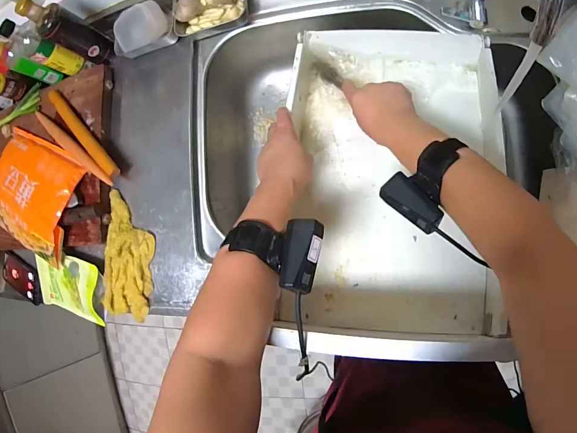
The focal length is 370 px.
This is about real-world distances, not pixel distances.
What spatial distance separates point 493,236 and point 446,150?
10.3 cm

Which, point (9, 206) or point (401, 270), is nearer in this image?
point (401, 270)

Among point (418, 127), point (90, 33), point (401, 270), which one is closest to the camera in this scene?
point (418, 127)

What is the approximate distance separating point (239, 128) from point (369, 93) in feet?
1.161

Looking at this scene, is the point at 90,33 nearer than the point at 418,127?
No

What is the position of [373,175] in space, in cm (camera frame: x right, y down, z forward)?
(12.5, -6.0, 53.5)

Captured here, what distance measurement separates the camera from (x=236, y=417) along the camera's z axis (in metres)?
0.259

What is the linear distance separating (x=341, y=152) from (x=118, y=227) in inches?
15.81

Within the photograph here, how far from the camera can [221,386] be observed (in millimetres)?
266

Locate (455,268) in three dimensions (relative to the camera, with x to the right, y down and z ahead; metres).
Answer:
(0.226, 0.073, 0.467)

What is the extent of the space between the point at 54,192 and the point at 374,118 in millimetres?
570

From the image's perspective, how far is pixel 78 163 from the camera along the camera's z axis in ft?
1.973

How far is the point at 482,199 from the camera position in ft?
1.096

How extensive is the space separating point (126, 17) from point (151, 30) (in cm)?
5.7

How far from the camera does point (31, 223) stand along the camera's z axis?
1.956 feet

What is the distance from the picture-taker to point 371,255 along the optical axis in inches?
19.77

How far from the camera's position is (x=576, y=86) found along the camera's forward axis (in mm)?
326

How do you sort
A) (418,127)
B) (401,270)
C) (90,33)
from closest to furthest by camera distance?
1. (418,127)
2. (401,270)
3. (90,33)

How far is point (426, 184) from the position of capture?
0.372 metres

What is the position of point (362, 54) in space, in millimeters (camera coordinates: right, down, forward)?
(117, -266, 560)

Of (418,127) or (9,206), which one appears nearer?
(418,127)

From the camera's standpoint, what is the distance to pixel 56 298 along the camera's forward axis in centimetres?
67.2

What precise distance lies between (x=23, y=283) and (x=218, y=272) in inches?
26.98
